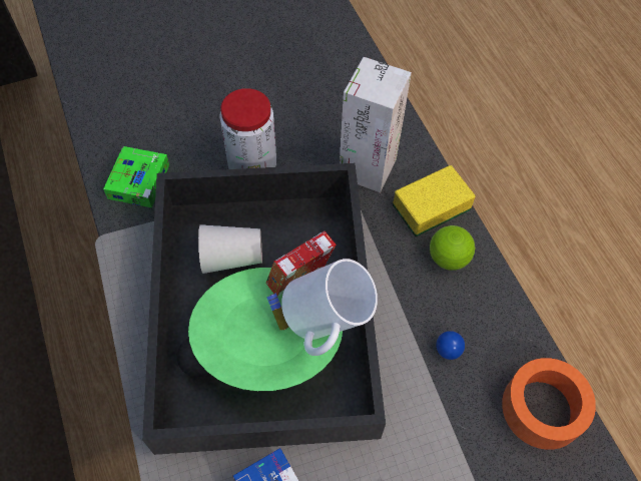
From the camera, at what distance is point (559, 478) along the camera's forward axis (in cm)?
92.0

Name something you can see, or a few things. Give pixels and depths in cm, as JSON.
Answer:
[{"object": "battery", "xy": [277, 311], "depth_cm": 96.0}, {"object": "cup", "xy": [228, 248], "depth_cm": 100.9}, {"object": "jar", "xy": [248, 129], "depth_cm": 103.2}, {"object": "box", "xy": [373, 120], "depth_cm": 99.9}]

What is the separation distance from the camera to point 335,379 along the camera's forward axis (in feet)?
3.21

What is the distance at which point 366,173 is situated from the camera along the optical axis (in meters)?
1.11

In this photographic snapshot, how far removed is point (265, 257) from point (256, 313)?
0.11 m

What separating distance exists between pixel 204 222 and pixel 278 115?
24.6cm

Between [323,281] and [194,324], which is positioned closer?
[323,281]

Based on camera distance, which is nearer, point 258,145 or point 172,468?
point 172,468

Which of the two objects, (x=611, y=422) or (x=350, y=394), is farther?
(x=611, y=422)

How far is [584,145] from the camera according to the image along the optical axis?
2179 mm

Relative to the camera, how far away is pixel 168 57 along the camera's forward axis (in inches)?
50.53

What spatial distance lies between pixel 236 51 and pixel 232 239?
44.6cm

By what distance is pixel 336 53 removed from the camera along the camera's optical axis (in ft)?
4.24

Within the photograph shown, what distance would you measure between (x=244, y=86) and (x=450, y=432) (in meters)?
0.69

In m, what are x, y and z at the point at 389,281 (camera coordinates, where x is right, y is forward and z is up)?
(0.103, 1.059, -0.061)

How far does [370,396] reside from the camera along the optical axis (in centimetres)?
92.7

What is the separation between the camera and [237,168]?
3.668ft

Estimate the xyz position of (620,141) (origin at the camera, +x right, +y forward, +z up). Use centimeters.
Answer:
(93.2, 218.9, 30.6)
